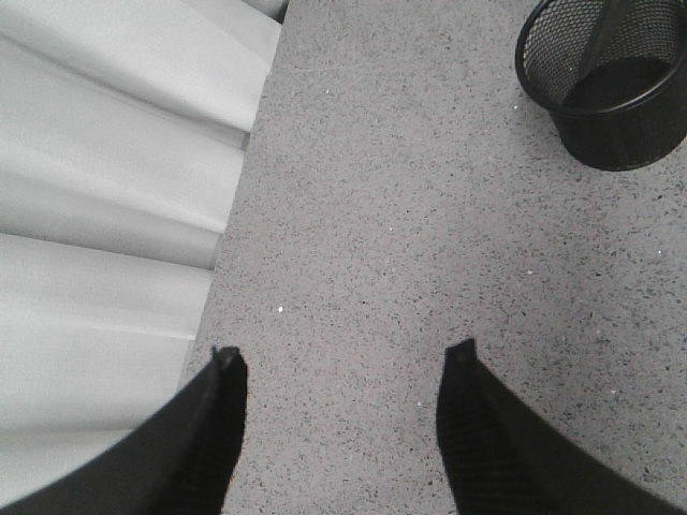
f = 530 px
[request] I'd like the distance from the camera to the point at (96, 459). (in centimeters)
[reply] Around 7.1 centimeters
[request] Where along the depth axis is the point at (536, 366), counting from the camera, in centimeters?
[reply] Around 34.9 centimeters
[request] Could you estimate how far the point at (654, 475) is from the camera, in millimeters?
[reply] Around 300 millimeters
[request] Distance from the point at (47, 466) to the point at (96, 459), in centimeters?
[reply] Around 43.4 centimeters
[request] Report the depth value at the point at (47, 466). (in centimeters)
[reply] Around 42.4 centimeters
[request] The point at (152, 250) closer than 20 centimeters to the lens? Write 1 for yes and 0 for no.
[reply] 0
